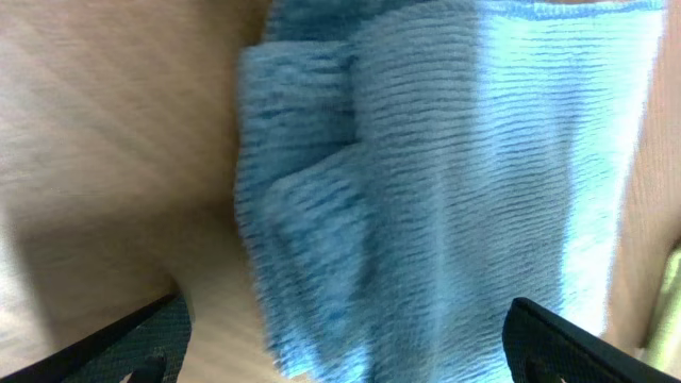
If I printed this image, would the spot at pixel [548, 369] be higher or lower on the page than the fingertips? In the image, the spot at pixel [548, 369] appears lower than the fingertips.
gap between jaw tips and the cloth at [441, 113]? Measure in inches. Roughly 2 inches.
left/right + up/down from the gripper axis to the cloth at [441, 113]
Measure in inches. Right 1 inch; up 2 inches.
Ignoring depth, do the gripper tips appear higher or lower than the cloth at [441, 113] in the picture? In the picture, the gripper tips appear lower than the cloth at [441, 113].
